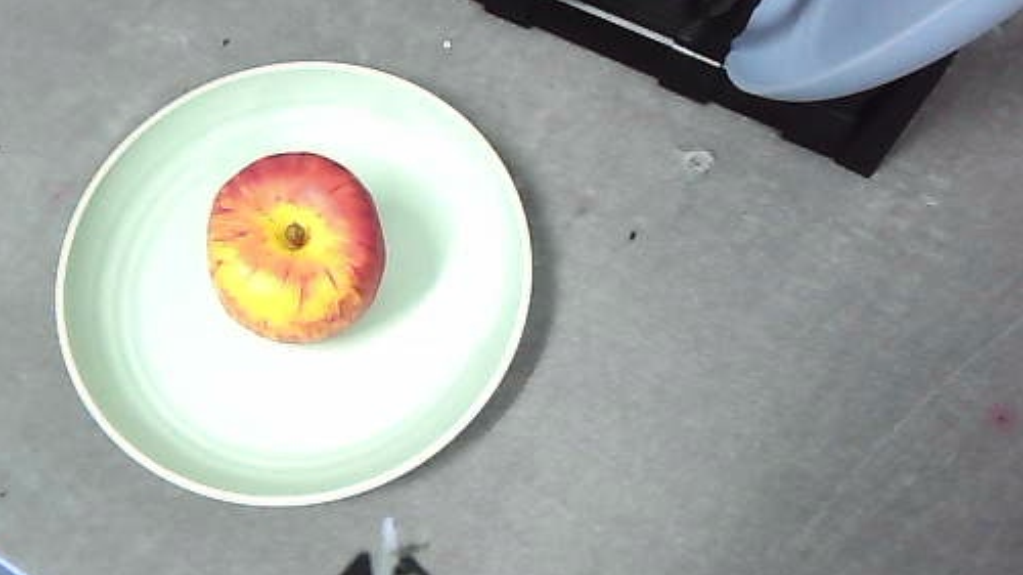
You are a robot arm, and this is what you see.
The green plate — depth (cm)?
39.2 cm
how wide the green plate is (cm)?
20.1 cm
